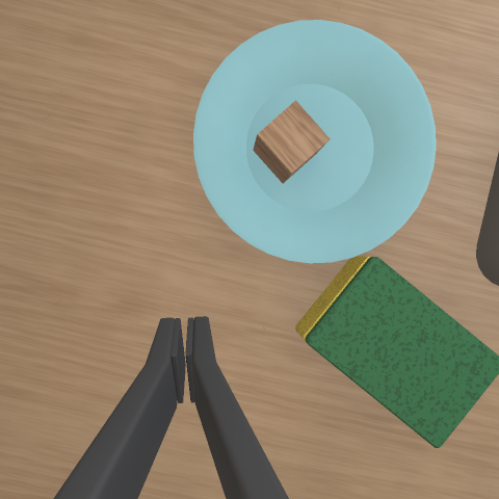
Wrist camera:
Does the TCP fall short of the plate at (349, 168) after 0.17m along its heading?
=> nope
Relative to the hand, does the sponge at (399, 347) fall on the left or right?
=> That's right.
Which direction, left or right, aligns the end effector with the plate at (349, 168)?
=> From what I can see, right.
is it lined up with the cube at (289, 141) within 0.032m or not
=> nope
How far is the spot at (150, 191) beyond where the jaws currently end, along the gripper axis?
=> Estimated 12.9cm.
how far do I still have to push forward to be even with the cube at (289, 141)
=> Looks like 11.0cm.
